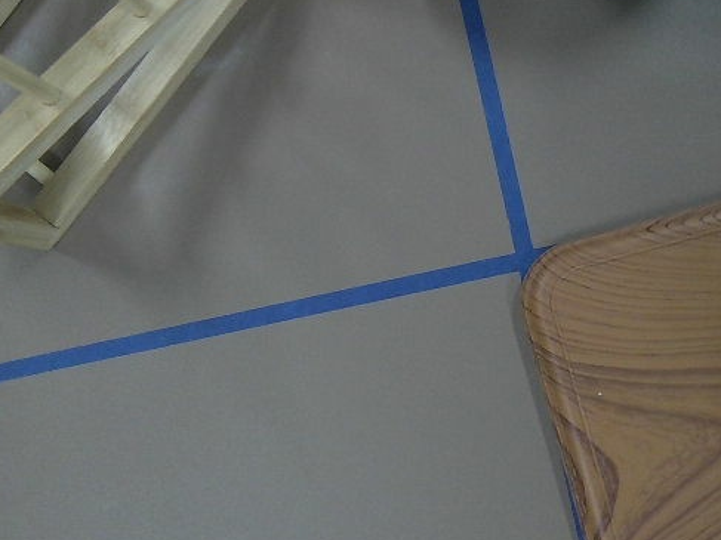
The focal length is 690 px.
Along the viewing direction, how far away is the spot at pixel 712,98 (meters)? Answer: Somewhere near 0.367 meters.
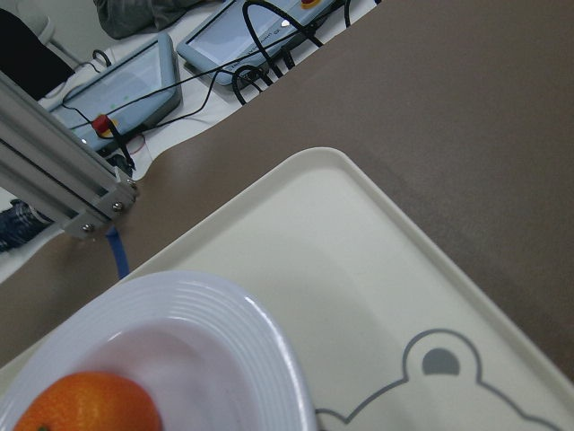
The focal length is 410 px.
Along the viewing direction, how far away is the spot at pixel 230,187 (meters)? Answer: Somewhere near 0.333 meters.
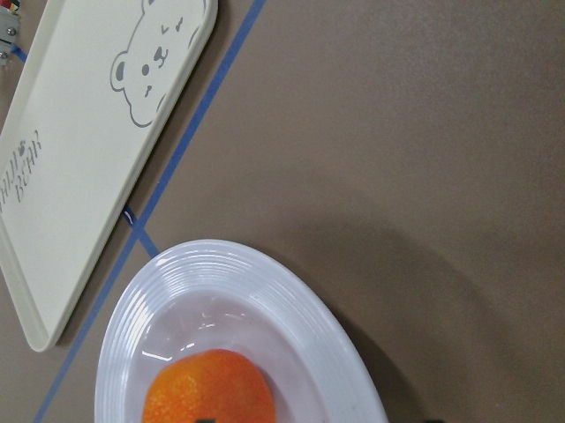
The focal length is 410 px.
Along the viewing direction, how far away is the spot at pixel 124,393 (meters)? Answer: Somewhere near 0.273 meters.
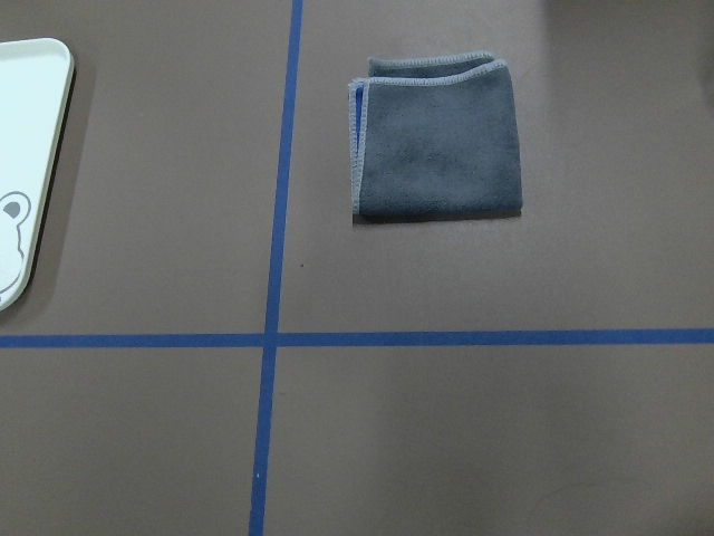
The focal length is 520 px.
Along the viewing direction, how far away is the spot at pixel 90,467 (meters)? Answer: Somewhere near 0.369 meters.
